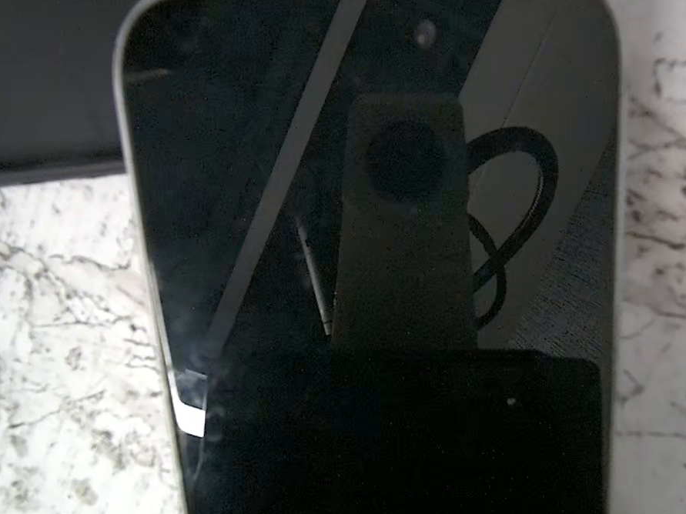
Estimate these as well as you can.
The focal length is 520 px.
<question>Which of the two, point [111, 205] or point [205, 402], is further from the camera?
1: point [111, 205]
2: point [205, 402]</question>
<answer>1: point [111, 205]</answer>
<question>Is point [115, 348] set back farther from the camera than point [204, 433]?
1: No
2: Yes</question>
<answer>2: Yes</answer>
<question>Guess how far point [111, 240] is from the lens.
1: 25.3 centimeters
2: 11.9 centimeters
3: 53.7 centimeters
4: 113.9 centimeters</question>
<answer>2: 11.9 centimeters</answer>
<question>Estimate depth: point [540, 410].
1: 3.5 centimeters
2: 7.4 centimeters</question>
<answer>2: 7.4 centimeters</answer>
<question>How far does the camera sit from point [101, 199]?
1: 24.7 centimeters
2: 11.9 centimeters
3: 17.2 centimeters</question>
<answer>2: 11.9 centimeters</answer>
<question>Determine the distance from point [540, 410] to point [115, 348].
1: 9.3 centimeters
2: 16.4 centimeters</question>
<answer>1: 9.3 centimeters</answer>
